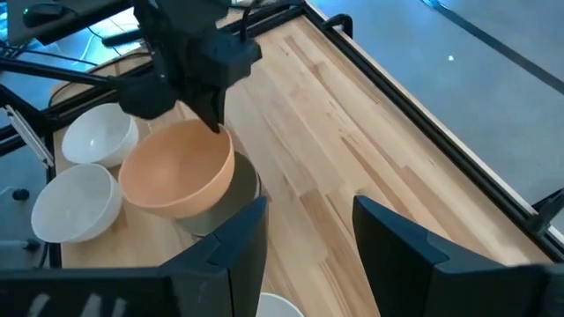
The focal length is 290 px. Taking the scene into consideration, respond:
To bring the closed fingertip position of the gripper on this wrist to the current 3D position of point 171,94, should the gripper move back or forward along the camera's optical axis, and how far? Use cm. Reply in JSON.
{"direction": "forward", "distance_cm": 21.0}

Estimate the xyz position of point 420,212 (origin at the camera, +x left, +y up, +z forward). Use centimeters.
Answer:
(-23.2, -9.3, 49.7)

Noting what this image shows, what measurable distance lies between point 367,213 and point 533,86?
2.32 metres

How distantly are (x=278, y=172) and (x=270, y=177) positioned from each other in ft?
0.07

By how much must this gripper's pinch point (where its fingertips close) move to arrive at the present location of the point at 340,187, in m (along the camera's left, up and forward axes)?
(-0.090, -0.036, 0.429)

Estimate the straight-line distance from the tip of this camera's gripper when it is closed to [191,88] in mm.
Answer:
281

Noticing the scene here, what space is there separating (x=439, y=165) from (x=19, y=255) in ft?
6.54

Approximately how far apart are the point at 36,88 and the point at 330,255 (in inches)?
34.44

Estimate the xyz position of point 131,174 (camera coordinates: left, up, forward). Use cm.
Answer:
(20.8, -2.1, 38.2)

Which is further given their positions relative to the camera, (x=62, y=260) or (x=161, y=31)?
(x=62, y=260)

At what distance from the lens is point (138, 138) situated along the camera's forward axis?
2.195 ft

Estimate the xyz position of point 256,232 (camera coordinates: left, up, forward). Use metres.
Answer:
(0.008, -0.021, 0.081)

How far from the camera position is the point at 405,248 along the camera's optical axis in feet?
0.22

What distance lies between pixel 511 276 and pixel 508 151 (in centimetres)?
196.4

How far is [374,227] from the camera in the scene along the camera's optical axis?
3.33 inches

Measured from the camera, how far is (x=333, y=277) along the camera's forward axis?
46.5 centimetres

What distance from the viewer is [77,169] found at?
0.55 metres

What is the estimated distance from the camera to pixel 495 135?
1654 millimetres

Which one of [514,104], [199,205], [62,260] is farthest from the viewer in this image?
[514,104]

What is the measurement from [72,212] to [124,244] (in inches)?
5.00

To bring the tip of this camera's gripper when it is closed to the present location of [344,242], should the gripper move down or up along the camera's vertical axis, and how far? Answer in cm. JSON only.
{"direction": "down", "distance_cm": 12.4}

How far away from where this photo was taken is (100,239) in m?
0.55

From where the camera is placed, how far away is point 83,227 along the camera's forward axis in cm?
55.8

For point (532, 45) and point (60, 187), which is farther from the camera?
point (532, 45)

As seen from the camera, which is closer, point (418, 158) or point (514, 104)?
point (418, 158)

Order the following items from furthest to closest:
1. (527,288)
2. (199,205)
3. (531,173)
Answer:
(531,173) → (199,205) → (527,288)

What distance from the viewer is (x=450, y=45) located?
2.05m
